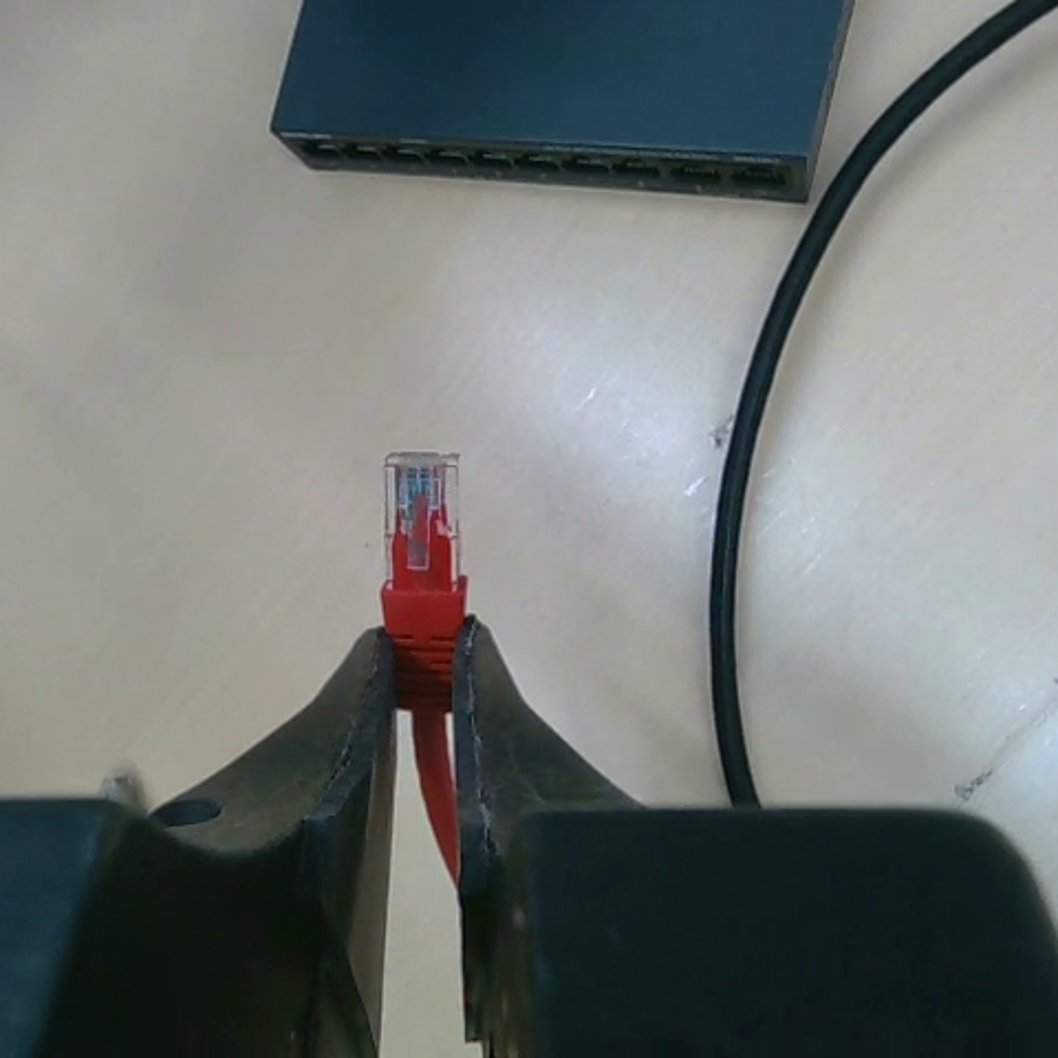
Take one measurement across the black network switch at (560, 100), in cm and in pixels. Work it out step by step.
True size ≈ 15.5 cm
Edge pixels: (278, 100), (827, 100)
Size in the image = 827 − 278 = 549 px
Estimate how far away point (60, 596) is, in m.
0.306
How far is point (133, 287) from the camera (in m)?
0.308
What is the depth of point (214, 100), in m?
0.302
